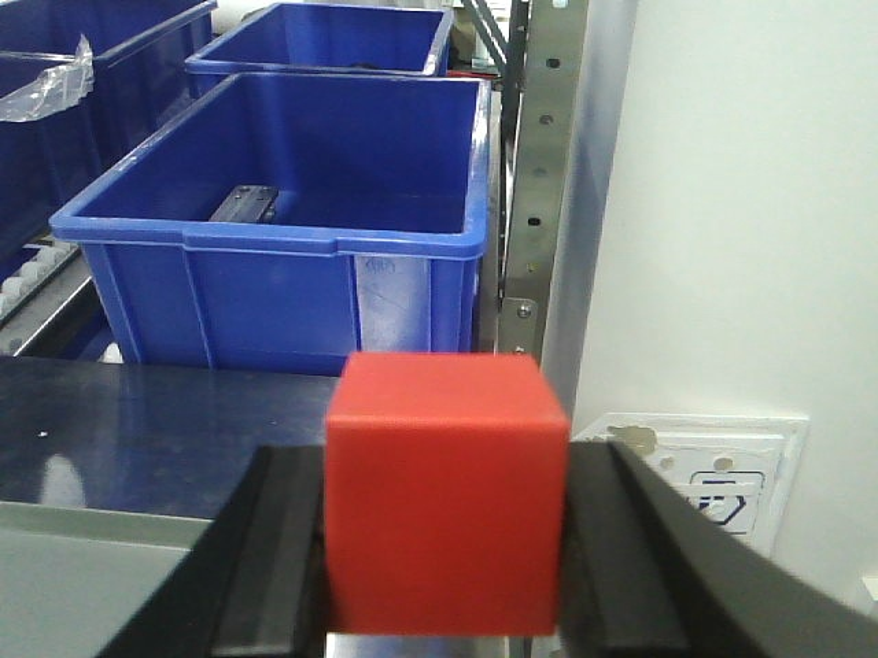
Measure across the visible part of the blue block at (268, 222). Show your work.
True size ≈ 34.7 cm
Edges: (52, 219), (486, 227)
Apparent size = √((486 - 52)² + (227 - 219)²) = 434 px
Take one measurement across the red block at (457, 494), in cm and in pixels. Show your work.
True size ≈ 3.2 cm
Edges: (325, 492), (562, 496)
Apparent size = √((562 - 325)² + (496 - 492)²) = 237 px
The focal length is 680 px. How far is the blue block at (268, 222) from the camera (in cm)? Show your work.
Depth = focal length × true size / apparent size = 680 × 34.7 / 434 = 54.4 cm
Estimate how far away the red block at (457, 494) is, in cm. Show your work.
Depth = focal length × true size / apparent size = 680 × 3.2 / 237 = 9.2 cm
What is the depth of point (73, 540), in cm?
42.4
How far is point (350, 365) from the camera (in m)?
0.102
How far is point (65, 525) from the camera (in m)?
0.426
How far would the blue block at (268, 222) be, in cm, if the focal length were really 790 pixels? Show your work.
Depth = focal length × true size / apparent size = 790 × 34.7 / 434 = 63.2 cm
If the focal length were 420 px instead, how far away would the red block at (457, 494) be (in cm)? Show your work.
Depth = focal length × true size / apparent size = 420 × 3.2 / 237 = 5.7 cm
